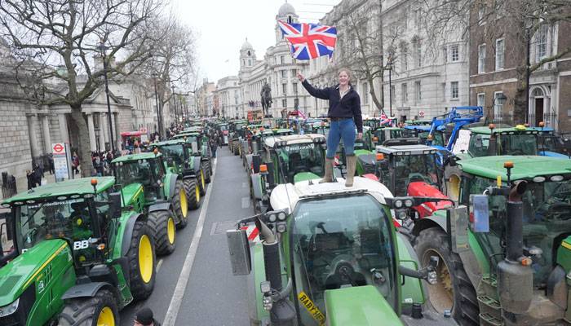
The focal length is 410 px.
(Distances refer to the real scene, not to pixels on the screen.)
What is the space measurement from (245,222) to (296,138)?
6516 mm

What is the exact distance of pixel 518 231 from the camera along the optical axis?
434cm

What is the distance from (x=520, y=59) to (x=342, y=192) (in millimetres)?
18064

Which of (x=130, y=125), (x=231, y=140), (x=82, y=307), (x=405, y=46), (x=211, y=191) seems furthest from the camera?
(x=130, y=125)

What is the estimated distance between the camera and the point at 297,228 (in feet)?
13.4

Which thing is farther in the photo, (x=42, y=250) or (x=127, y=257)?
(x=127, y=257)

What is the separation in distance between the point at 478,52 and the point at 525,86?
17.8 metres

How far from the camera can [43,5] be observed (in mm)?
17828

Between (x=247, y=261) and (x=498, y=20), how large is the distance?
1477 cm

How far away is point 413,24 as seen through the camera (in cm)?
4025

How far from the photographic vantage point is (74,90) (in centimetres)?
1992

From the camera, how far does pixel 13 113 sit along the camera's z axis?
24.8m

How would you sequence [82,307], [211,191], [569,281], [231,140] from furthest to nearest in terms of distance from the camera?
[231,140] > [211,191] > [82,307] > [569,281]

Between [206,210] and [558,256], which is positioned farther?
[206,210]

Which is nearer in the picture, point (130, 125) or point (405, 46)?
point (405, 46)

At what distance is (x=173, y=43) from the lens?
3212 centimetres

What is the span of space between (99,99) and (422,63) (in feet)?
99.5

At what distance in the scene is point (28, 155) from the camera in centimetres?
2605

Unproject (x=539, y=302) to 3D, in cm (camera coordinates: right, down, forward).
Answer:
(285, 157, 461)

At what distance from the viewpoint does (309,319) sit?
4145 mm

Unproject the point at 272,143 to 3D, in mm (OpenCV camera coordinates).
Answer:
(-332, -503, 10797)

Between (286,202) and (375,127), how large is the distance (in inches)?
780

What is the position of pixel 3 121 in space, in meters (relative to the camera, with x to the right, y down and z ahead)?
(-16.20, -2.37, 23.66)
